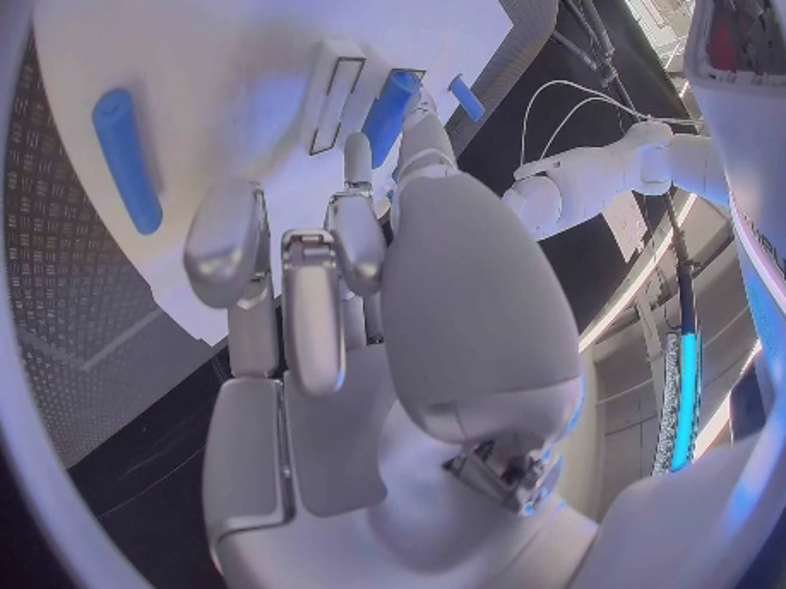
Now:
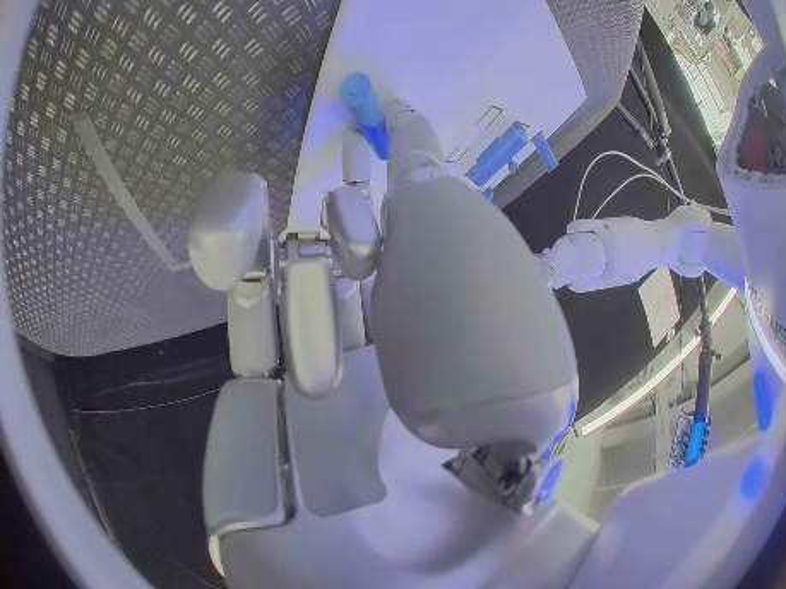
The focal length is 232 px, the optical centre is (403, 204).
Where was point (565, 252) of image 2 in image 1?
[516, 204]
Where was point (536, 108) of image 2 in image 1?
[440, 48]
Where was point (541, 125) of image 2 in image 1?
[457, 68]
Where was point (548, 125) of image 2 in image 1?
[469, 67]
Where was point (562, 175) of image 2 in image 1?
[504, 117]
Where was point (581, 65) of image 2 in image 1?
out of view
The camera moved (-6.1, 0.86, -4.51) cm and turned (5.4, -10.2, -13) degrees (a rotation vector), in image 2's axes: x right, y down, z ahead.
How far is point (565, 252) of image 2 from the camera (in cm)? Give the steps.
Match in image 1: (516, 204)
Lens distortion: too large to triangulate
Estimated depth ~ 34.7 cm
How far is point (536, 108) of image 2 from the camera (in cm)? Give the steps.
Match in image 1: (440, 48)
Lens distortion: too large to triangulate
Estimated depth ~ 21.6 cm
